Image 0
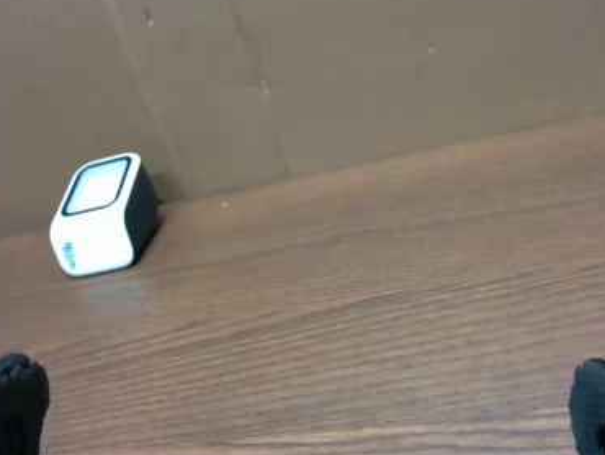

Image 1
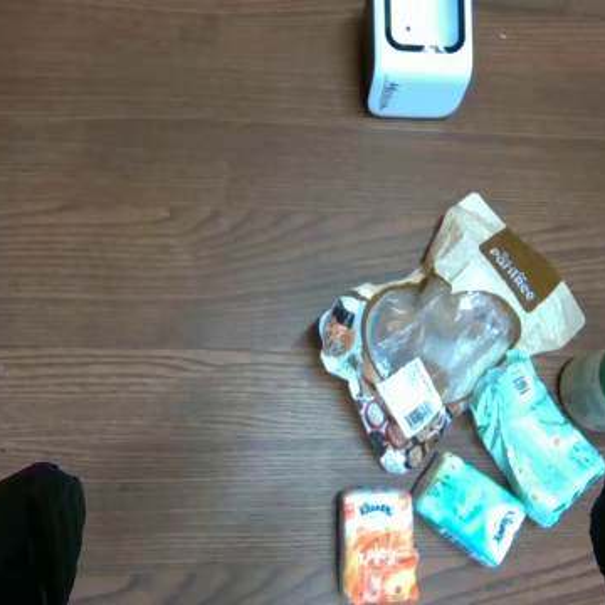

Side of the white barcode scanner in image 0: left.
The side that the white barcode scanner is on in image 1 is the right.
